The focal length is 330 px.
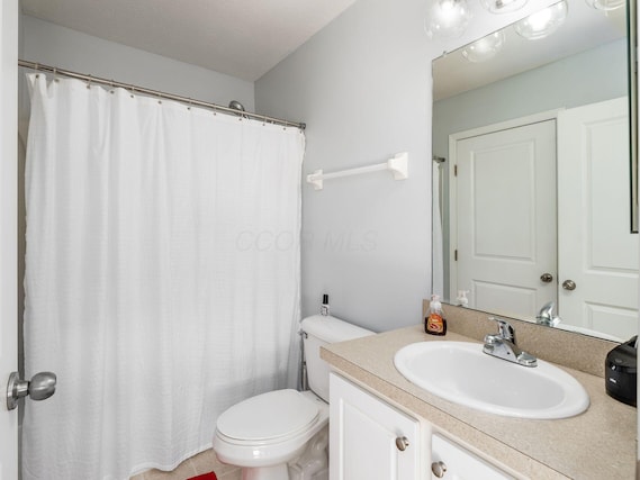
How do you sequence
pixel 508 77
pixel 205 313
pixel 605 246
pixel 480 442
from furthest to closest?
pixel 205 313
pixel 508 77
pixel 605 246
pixel 480 442

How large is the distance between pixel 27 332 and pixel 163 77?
5.80 feet

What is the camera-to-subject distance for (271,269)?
6.54 feet

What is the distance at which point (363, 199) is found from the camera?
170cm

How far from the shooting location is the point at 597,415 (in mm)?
722

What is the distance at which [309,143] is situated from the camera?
2091 millimetres

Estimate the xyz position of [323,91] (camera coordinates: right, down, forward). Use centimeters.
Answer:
(1, -88, 195)

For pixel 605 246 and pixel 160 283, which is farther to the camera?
pixel 160 283

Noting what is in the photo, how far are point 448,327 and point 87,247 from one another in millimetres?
1597

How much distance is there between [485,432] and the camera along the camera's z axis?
647mm

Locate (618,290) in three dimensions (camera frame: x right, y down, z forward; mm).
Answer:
(825, 140, 947)

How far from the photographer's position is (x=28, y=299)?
1.31 metres

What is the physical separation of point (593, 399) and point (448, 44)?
128 cm

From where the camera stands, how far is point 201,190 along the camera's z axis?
1.73 metres

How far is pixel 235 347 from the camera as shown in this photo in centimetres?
188

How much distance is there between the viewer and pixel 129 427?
1.56 m

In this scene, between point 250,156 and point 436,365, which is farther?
point 250,156

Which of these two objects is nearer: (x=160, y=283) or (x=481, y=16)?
(x=481, y=16)

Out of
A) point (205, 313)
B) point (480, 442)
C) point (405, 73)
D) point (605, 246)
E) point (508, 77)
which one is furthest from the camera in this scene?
point (205, 313)

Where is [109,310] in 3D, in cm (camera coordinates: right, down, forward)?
(-100, 33, 150)

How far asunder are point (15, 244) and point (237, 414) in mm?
1118

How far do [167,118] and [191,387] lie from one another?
1417mm

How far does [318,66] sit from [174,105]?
879 millimetres
